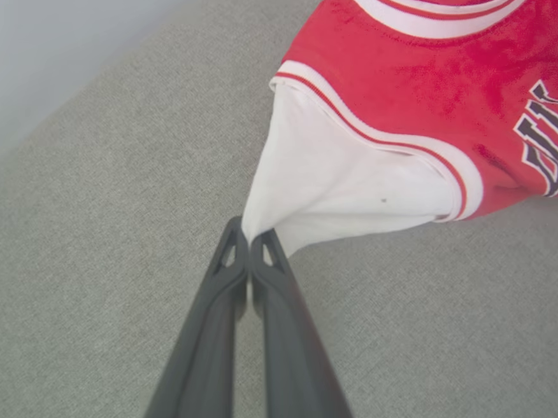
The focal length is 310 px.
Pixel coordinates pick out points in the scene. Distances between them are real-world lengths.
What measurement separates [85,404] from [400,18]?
34.5 centimetres

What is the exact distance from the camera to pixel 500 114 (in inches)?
8.28

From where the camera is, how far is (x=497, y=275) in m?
0.233

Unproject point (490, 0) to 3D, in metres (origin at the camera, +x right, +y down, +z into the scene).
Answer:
(0.139, -0.138, 0.202)

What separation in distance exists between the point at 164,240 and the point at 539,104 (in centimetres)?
28.9

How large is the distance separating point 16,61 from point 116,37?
5.43 inches

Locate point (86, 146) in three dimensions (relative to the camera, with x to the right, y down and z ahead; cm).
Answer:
(-18.2, -6.0, 28.1)

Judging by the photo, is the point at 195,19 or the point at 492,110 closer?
the point at 492,110

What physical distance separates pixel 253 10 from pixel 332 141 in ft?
0.745

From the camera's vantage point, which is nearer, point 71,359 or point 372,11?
point 372,11

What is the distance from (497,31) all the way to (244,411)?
0.310 m

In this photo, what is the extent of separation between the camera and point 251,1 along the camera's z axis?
0.315 metres

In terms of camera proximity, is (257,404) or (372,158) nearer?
(372,158)

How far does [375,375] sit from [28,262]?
29.0cm

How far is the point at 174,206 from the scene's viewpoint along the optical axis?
0.823 ft

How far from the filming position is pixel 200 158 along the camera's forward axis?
26.1cm

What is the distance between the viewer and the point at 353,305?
0.227 meters

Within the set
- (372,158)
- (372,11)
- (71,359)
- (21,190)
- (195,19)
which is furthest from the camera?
(195,19)

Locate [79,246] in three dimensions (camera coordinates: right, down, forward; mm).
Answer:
(-166, 31, 249)

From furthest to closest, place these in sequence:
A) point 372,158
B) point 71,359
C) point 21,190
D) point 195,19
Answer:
point 195,19 > point 21,190 > point 71,359 > point 372,158

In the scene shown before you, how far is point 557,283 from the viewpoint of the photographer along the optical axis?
235 mm

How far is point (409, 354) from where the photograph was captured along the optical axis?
222 millimetres

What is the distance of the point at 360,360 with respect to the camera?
0.220m
